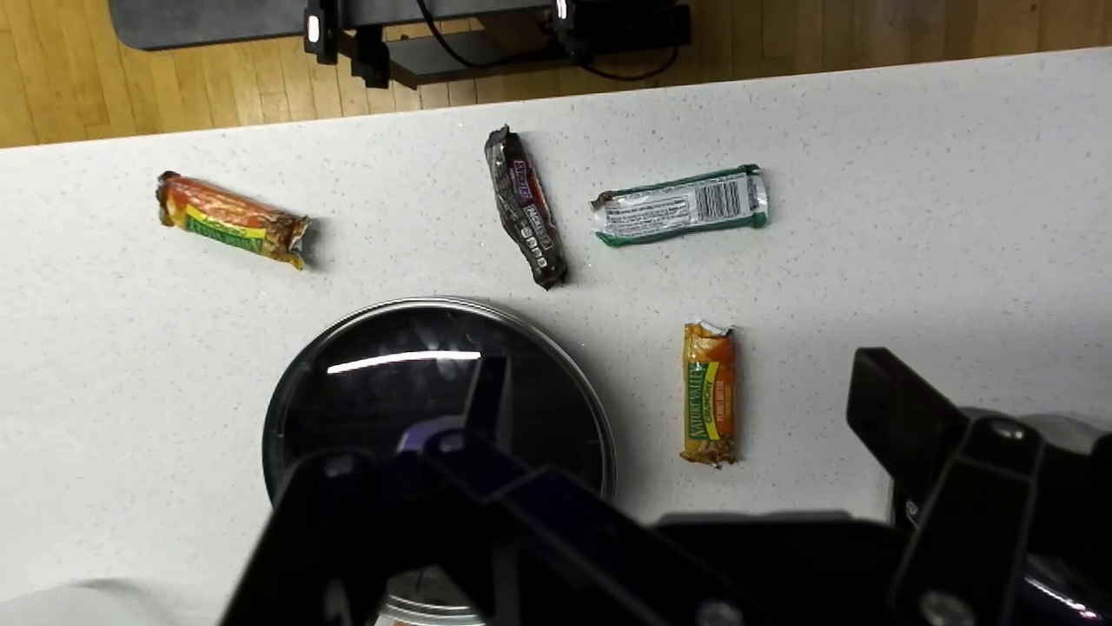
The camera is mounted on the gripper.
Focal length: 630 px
**Check whether the width of the orange-wrapped granola bar at (229, 218) is under 3.5 in.**
yes

**What would a ruler say the green-and-silver bar at (682, 207) is, lengthwise?**
5 in

**Tell me the distance from the viewpoint to the green-and-silver bar at (682, 207).**
19 in

**What is the longest measurement of the orange-wrapped granola bar at (229, 218)?**
5 in

**Estimate depth: the orange-wrapped granola bar at (229, 218).**
20 in

